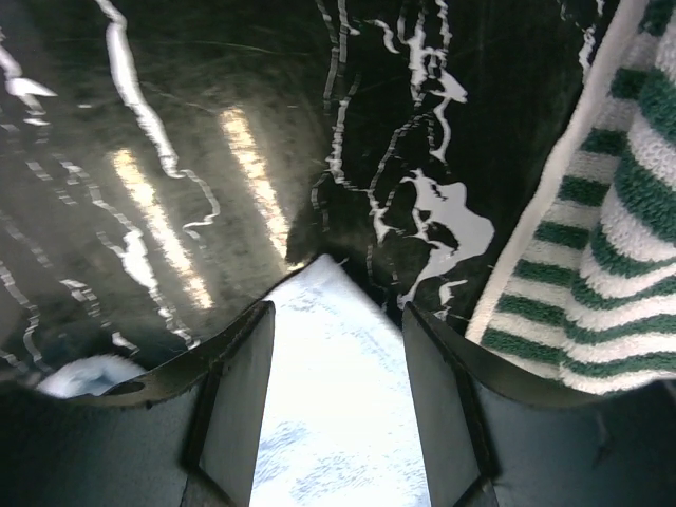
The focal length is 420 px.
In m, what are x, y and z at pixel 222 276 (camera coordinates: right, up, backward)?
(-0.049, -0.007, -0.168)

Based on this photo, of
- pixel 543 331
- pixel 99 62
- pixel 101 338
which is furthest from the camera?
pixel 101 338

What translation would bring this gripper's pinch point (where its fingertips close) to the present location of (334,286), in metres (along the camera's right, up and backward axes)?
(-0.001, 0.008, -0.013)

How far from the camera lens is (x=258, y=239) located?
6.13 inches

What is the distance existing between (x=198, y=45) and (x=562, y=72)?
0.342 ft

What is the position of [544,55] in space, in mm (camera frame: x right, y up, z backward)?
(55, 55, -112)

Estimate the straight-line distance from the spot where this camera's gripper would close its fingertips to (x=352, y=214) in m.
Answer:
0.04

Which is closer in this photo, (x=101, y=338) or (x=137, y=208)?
(x=137, y=208)

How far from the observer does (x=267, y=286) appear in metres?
0.17

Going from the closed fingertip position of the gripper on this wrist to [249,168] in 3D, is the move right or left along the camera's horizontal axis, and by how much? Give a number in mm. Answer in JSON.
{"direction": "left", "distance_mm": 30}

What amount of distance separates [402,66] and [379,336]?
103mm

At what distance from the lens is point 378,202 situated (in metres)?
0.14

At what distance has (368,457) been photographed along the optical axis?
20.2 centimetres

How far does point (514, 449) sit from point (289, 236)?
11.3cm

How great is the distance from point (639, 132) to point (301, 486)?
207 mm

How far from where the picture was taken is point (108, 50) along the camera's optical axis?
0.408 ft

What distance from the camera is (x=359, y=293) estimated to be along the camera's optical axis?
16.4cm

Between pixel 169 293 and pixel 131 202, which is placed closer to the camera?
pixel 131 202

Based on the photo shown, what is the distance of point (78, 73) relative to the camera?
12.9 centimetres

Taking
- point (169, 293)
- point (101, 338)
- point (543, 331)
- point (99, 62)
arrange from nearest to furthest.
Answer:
point (99, 62)
point (543, 331)
point (169, 293)
point (101, 338)

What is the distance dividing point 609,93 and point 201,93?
11.7 cm

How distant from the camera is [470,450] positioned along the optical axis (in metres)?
0.07

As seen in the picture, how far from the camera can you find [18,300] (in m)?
0.19

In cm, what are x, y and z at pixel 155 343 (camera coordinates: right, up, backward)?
(-8.9, -4.1, -19.5)

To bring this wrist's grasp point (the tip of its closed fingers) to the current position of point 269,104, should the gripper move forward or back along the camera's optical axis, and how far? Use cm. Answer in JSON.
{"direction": "back", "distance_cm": 2.2}

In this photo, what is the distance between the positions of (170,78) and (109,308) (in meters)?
0.11

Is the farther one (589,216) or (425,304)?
(425,304)
